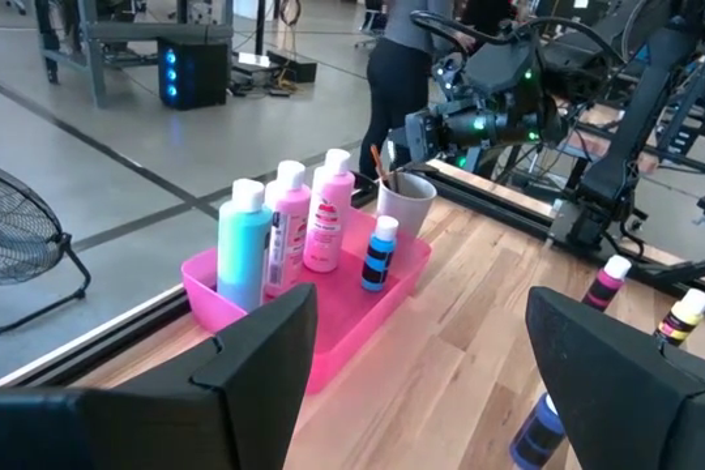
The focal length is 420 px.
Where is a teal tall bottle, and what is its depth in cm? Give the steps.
Position in the image: (244, 223)
Opposite edges: (219, 242), (268, 247)
Size in pixels = √((268 - 219)² + (247 - 242)²) = 49 px
True size ≈ 4.6 cm
Distance from the camera = focal length × true size / size in pixels = 420 × 4.6 / 49 = 39.4 cm
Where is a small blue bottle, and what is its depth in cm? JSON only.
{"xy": [384, 236], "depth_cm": 51.8}
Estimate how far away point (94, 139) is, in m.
2.61
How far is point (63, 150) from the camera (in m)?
2.40
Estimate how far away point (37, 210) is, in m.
1.22
